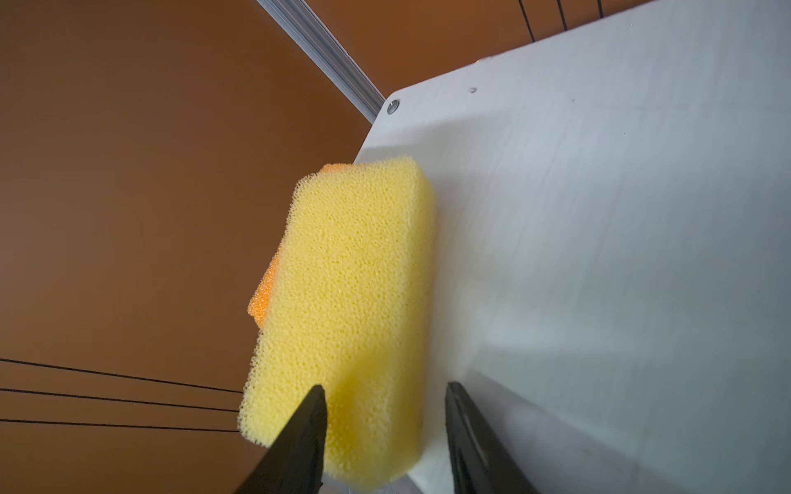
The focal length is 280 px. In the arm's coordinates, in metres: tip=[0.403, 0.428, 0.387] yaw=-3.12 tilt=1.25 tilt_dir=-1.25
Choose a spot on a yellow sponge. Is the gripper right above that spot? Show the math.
Yellow sponge: at (339, 304)
Spot straight below the gripper: (386, 398)
Gap right in the image ≈ -0.015 m
Gap up in the image ≈ 0.033 m
Image right, in the arm's axes = (cos(yaw), sin(yaw)) = (cos(-3.12), sin(-3.12)) = (-1.000, -0.022)
Image up, in the arm's axes = (-sin(yaw), cos(yaw)) = (0.022, -1.000)
Move = gap right · image right + gap up · image up = -0.015 · (-1.000, -0.022) + 0.033 · (0.022, -1.000) = (0.016, -0.033) m
Goal = tip + move = (0.403, 0.428) + (0.016, -0.033) = (0.419, 0.395) m
Distance to move = √(0.016² + (-0.033)²) = 0.037 m
Lined up (within 0.02 m)? 0.037 ≥ 0.02, so no
